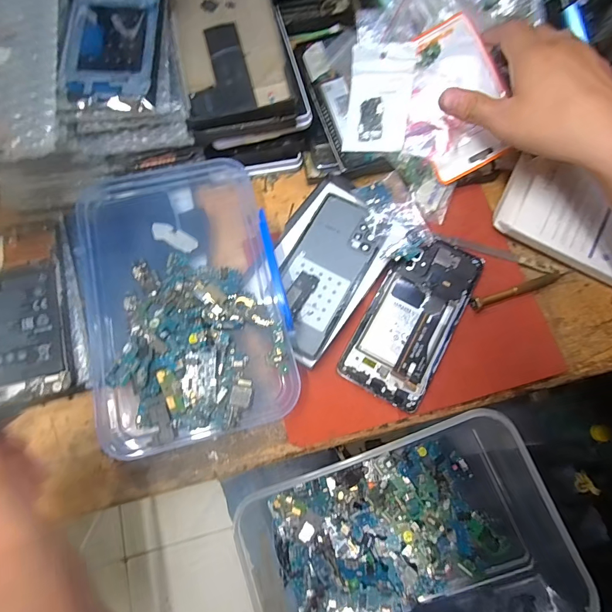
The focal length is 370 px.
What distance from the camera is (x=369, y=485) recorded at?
36.7 centimetres

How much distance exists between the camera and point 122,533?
0.93 meters

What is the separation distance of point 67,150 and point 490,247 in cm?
39.1

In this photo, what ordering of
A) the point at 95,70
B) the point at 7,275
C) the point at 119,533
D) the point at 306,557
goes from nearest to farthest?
the point at 95,70 → the point at 7,275 → the point at 306,557 → the point at 119,533

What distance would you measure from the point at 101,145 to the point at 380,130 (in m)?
0.25

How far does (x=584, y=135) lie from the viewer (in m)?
0.26

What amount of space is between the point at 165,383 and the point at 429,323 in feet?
0.76

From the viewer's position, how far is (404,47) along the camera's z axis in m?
0.34

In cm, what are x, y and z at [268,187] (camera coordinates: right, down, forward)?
(-4.0, -12.7, 39.5)

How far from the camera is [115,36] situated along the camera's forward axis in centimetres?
30.0

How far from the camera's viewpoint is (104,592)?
0.88 meters

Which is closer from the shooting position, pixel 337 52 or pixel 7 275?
pixel 7 275

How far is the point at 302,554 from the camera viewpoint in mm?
367

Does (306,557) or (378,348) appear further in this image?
(306,557)

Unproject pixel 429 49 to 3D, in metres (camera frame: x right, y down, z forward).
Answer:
(0.117, -0.242, 0.349)

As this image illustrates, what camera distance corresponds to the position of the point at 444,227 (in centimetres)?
37.3

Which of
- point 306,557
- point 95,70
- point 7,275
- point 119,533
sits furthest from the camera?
point 119,533

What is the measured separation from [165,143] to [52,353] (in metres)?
0.20

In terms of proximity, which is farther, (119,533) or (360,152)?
(119,533)

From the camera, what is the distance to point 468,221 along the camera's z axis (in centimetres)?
37.4

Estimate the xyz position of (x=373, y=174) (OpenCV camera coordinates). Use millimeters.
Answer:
(68, -134, 377)

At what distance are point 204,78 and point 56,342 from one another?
0.27 m

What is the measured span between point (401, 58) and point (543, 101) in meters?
0.14
